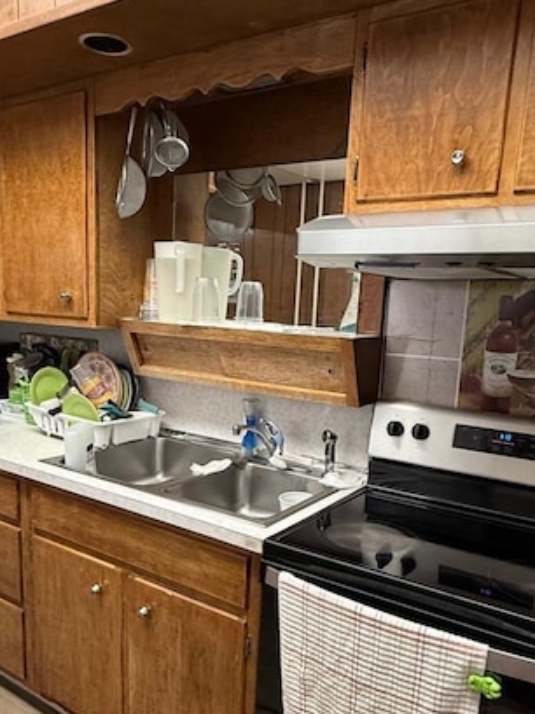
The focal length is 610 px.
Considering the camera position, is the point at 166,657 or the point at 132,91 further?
the point at 132,91

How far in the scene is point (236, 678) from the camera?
1.44m

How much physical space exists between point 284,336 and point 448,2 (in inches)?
33.4

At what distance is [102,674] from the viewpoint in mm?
1717

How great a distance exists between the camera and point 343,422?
1.90m

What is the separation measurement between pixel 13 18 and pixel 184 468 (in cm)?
140

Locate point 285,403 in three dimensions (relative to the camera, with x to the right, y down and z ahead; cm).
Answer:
(6, 17, 201)

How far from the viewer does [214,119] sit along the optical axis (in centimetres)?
213

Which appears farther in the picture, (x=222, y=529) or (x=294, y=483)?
(x=294, y=483)

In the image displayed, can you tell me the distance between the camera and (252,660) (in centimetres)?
142

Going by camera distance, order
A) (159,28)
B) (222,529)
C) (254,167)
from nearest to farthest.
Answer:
(222,529) → (159,28) → (254,167)

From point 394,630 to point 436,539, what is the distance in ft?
1.17

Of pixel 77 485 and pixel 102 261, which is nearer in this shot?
pixel 77 485

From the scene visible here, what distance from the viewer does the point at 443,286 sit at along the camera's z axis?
172 cm

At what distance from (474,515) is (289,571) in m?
0.58

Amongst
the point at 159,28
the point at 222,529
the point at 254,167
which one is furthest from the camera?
the point at 254,167

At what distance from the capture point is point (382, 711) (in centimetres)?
110

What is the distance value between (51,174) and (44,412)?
0.83m

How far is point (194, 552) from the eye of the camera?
1.50 meters

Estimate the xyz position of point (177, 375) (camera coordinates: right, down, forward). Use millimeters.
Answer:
(-310, 79, 2111)

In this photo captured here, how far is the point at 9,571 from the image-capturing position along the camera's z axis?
1.98 meters

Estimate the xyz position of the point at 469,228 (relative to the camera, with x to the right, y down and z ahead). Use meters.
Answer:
(0.37, -0.22, 1.16)

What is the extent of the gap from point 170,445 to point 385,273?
1.00 meters
